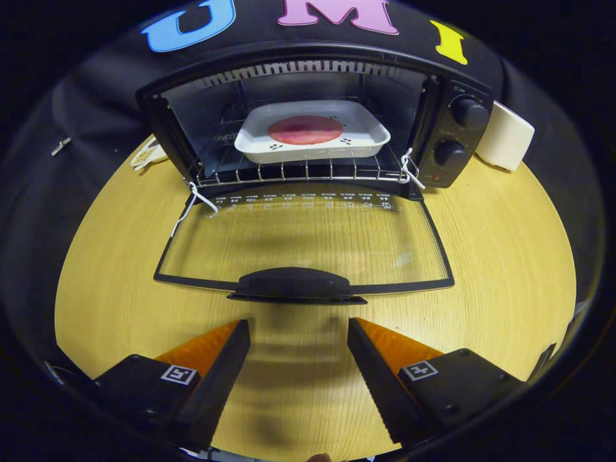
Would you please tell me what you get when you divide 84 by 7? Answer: Dividing 84 by 7 gives 12.
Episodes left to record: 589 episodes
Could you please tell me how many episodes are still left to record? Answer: There are 589 episodes left to record.
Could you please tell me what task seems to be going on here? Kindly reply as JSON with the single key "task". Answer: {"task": "putting a white tray into a toaster oven or taking it out"}
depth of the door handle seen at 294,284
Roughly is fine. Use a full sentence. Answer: The range from the camera to the door handle seen at 294,284 is 197 millimeters.
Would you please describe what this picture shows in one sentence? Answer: A black toaster oven with its door open stands on a light wooden table, with a white tray holding a reddish round shape inside and two gripper fingers in the foreground.
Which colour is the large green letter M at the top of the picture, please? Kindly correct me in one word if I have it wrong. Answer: Pink
